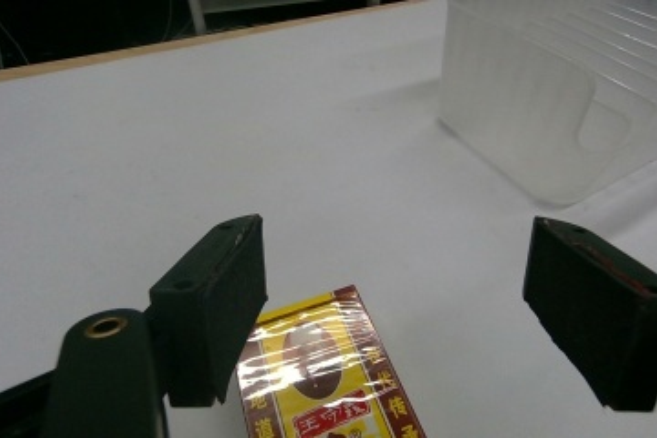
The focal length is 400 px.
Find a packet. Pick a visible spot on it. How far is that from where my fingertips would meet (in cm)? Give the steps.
Where the fingertips would meet: pixel (391, 245), depth ≈ 11.4 cm
Packet: pixel (322, 389), depth ≈ 15.6 cm
Forward = object depth - fingertip depth = 15.6 - 11.4 = 4.2 cm
Right of the fingertips ≈ -2.4 cm
Down from the fingertips ≈ 6.0 cm
Straight-line distance = √(forward² + right² + down²) = √(4.2² + (-2.4)² + 6.0²) = 7.7 cm
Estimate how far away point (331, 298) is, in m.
0.184
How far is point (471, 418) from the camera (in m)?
0.170
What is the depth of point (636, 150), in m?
0.245
